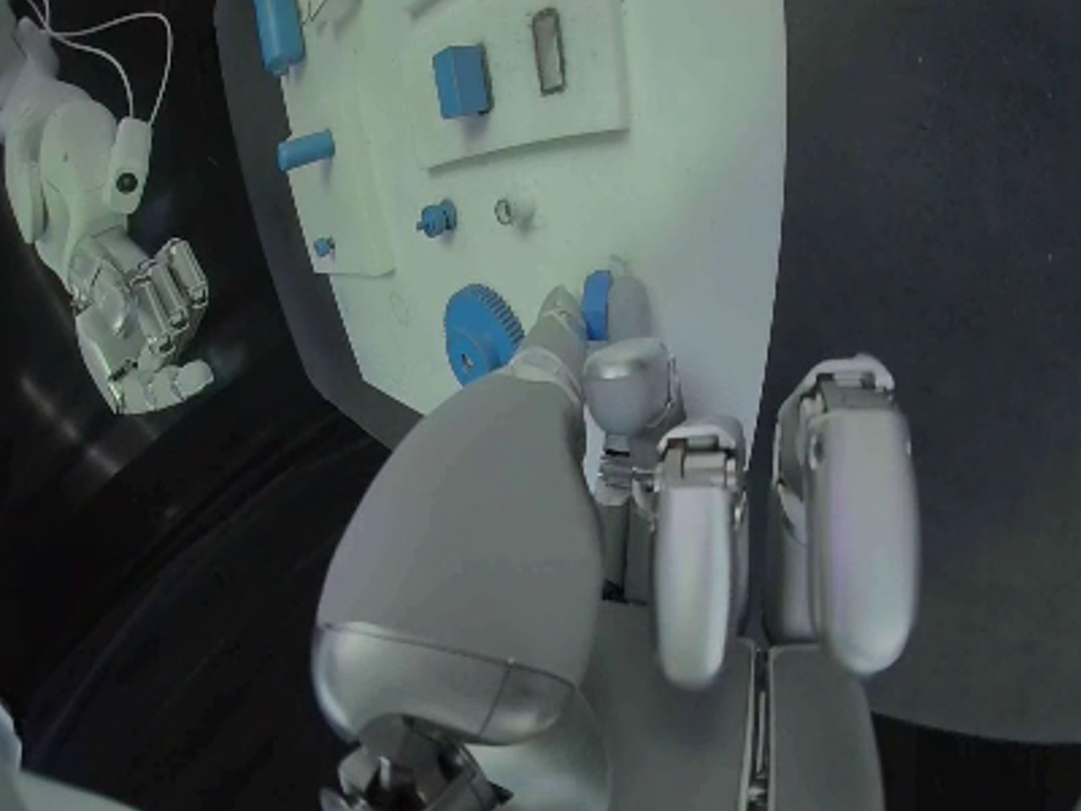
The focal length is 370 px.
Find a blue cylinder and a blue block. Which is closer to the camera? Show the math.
Blue cylinder: at (285, 39), depth ≈ 17.5 cm
Blue block: at (460, 71), depth ≈ 12.0 cm
Depths: 12.0 < 17.5
Closer to the camera: blue block
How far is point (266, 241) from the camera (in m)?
0.447
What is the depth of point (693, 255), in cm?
12.7
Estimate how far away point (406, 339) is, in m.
0.270
